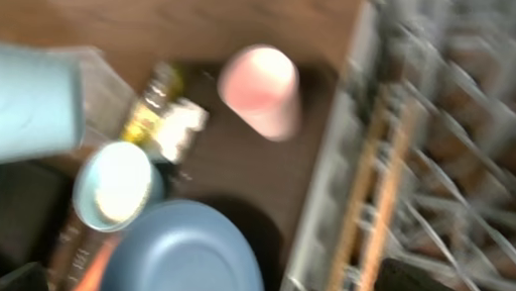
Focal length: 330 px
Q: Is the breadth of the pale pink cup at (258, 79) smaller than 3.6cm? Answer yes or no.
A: No
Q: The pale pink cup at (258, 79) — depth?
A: The pale pink cup at (258, 79) sits about 36.4cm away.
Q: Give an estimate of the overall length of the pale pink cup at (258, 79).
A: Maybe 10.6cm.
